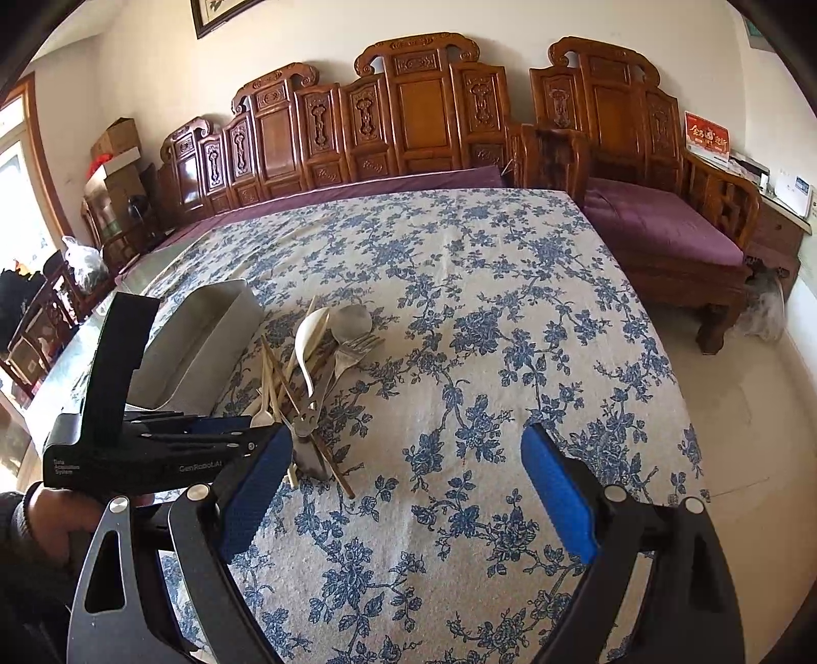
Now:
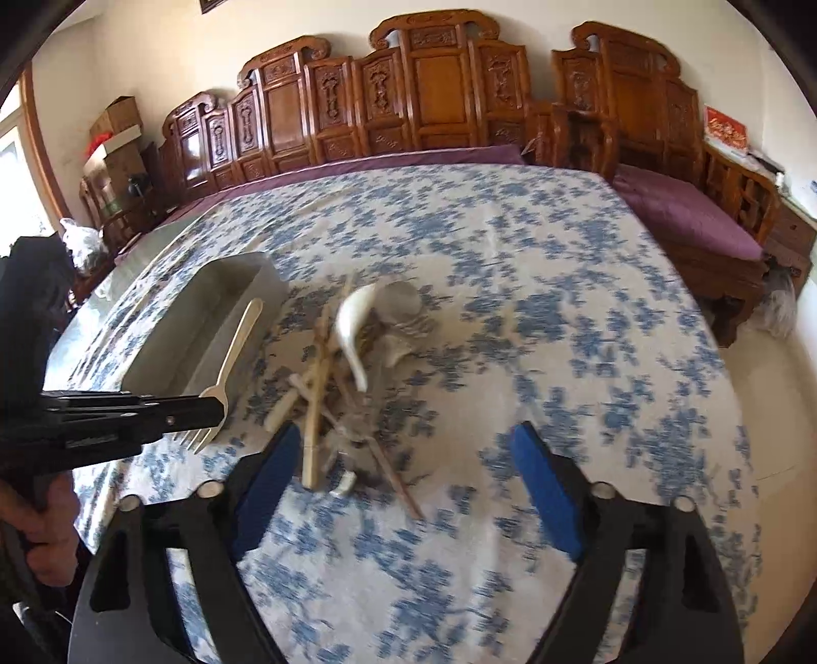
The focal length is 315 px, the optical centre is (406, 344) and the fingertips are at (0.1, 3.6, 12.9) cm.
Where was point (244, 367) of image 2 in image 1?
[223, 379]
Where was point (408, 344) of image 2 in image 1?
[353, 358]
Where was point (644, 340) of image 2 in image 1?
[581, 350]
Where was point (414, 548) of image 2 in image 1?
[343, 527]
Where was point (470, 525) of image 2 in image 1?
[391, 511]
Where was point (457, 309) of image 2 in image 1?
[402, 328]
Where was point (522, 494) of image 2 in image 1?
[441, 487]
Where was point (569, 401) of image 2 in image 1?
[493, 407]
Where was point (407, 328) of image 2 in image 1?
[353, 345]
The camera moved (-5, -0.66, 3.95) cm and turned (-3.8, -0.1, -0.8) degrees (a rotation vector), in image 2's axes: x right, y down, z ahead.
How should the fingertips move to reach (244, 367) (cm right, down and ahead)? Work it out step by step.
Match in image 1: (223, 379)
Lens distortion: too large to triangulate
Depth by eye ≈ 26.7 cm
Right of the camera ≈ -15.2 cm
Down from the camera ≈ 2.1 cm
From the fingertips = (right, down, depth) - fingertips = (-15.2, 2.1, 26.7) - (0.1, 3.6, 12.9) = (-15.3, -1.5, 13.8) cm
Is that point where the fingertips would close? no
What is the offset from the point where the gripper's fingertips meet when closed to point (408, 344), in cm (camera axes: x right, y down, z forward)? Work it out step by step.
Match in image 1: (353, 358)
Lens distortion: small
Without the rotation = (353, 358) rotated by (3.8, 0.1, 0.8) degrees = (354, 336)
Parallax in x = 354 - 408 = -54 px
Pixels from centre = 354 - 406 = -52 px
Depth = (focal length · move right - pixels from centre · move ahead) / parallax = (315 · (-5) - (-52) · 3.95) / (-54) = (-1575 - (-205.4)) / (-54) = -1369.6 / (-54) = 25.4 cm
Right of the camera = (x - centre x) · depth / focal length = (408 - 406) · 25.4 / 315 = 0.2 cm
Down from the camera = (y - centre y) · depth / focal length = (344 - 344) · 25.4 / 315 = 0.0 cm
From the fingertips = (right, down, depth) - fingertips = (0.2, 0.0, 25.4) - (0.1, 3.6, 12.9) = (0.1, -3.6, 12.5) cm
Is that point where the fingertips would close? no
